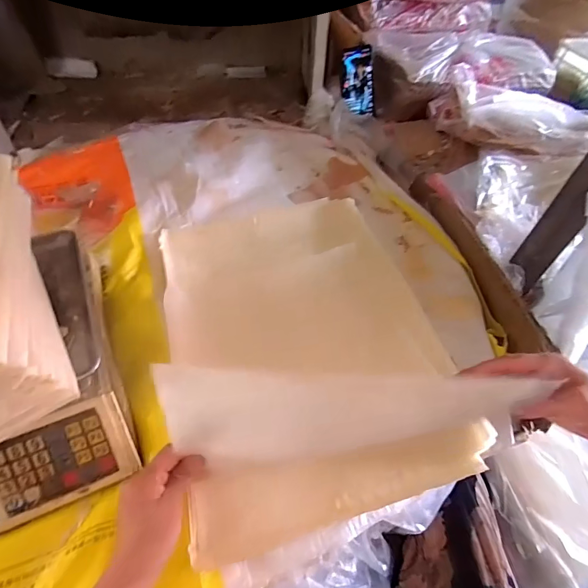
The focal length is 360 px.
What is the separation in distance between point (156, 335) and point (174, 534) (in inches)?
9.97

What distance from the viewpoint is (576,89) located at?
946mm

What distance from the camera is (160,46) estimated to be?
1041mm

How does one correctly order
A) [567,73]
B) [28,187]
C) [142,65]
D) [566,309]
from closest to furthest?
[566,309] < [28,187] < [567,73] < [142,65]

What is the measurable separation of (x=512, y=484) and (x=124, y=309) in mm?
729

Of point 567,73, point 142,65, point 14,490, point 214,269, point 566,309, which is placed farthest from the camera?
point 142,65

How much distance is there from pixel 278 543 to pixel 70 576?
200mm

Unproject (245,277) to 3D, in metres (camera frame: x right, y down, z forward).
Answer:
(-0.077, -0.026, 0.571)

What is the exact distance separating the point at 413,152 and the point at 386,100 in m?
0.19

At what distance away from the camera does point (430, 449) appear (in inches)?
17.05

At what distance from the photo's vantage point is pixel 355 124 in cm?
81.8

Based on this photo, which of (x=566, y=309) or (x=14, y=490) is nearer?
(x=14, y=490)

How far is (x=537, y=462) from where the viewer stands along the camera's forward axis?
0.65 metres

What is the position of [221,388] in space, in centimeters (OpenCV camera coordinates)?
(-5.8, 7.5, 28.8)

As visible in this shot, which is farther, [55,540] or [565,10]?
[565,10]

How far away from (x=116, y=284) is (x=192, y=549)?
0.37 meters

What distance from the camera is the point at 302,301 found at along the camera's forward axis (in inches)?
21.73

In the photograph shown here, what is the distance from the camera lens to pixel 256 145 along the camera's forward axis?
77.5 cm

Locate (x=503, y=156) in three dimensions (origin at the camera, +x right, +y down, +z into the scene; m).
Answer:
(0.389, -0.255, 0.669)

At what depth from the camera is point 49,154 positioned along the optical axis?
2.558 ft

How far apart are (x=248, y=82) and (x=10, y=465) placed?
3.525ft

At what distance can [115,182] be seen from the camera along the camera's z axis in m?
0.70
